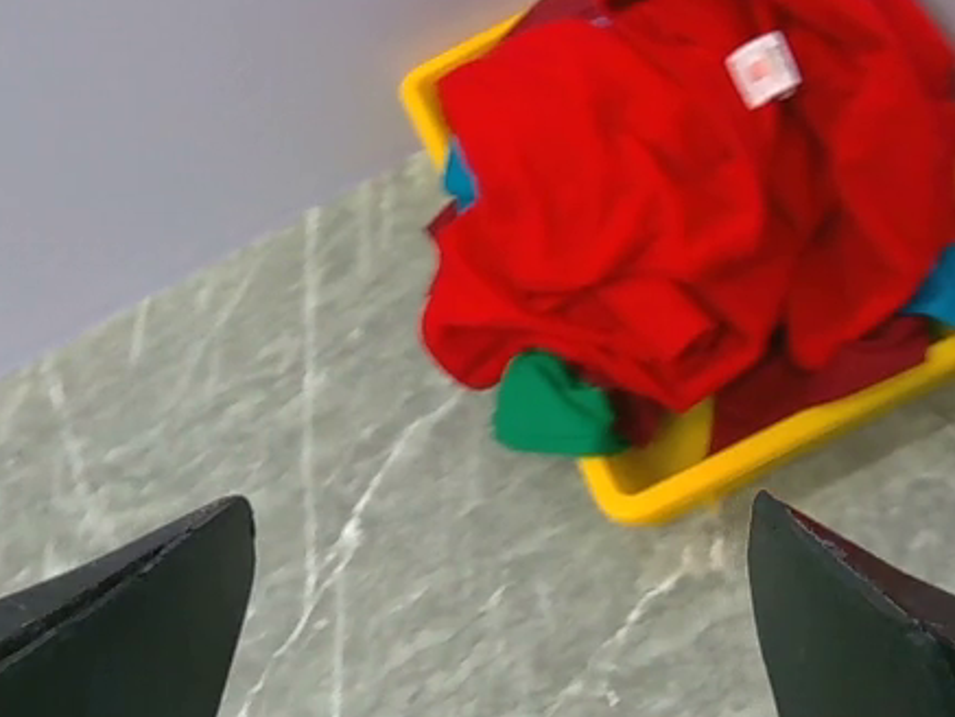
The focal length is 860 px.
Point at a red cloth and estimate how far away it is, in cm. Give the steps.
Location: (652, 226)
Edge pixels: (445, 364), (918, 7)
Size in pixels = √((918 - 445)² + (364 - 7)²) = 593 px
Real size ≈ 28.5 cm
Distance = focal length × real size / size in pixels = 860 × 28.5 / 593 = 41.3 cm
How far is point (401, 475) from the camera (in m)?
0.524
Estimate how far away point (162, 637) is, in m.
0.114
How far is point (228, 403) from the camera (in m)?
0.591
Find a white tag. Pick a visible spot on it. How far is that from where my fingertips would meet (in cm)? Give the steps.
Where the fingertips would meet: at (496, 520), depth ≈ 14.9 cm
White tag: at (763, 68), depth ≈ 36.5 cm
Forward = object depth - fingertip depth = 36.5 - 14.9 = 21.6 cm
Right of the fingertips ≈ 10.6 cm
Down from the fingertips ≈ -16.6 cm
Straight-line distance = √(forward² + right² + down²) = √(21.6² + 10.6² + (-16.6)²) = 29.2 cm
